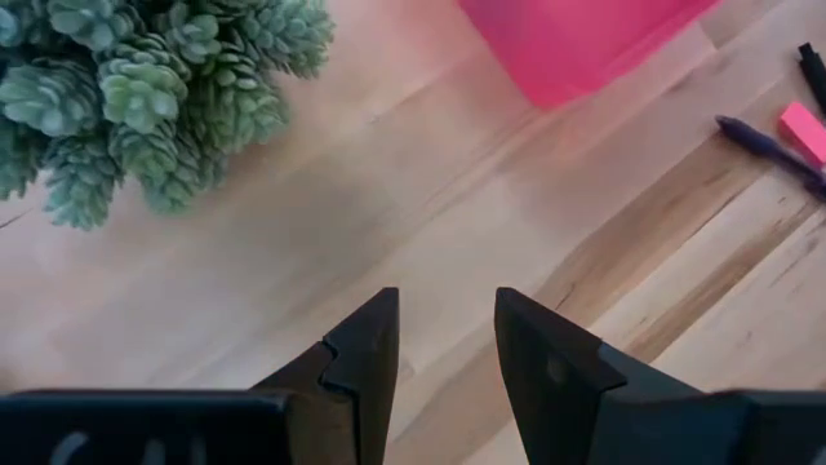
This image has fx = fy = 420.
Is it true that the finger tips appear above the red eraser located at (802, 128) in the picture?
no
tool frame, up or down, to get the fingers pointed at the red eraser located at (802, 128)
up
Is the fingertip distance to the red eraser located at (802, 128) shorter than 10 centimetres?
no
